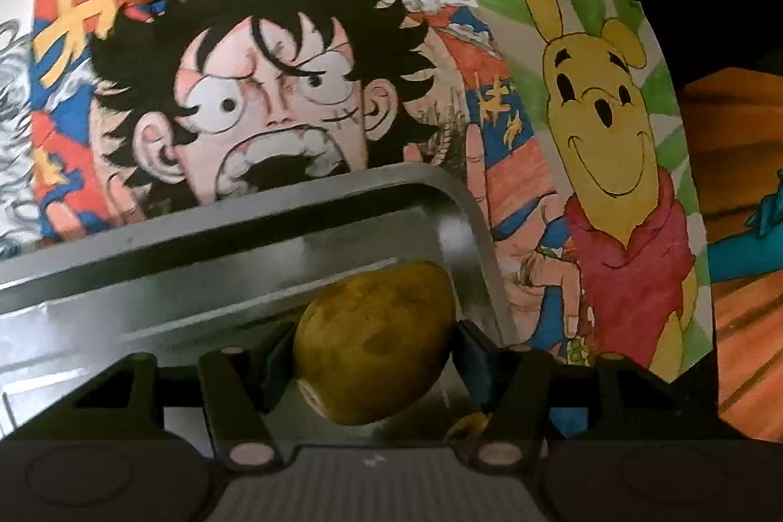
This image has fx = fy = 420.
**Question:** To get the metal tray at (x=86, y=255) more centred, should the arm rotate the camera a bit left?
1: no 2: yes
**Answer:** 2

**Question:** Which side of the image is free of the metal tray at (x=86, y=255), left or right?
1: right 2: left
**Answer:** 1

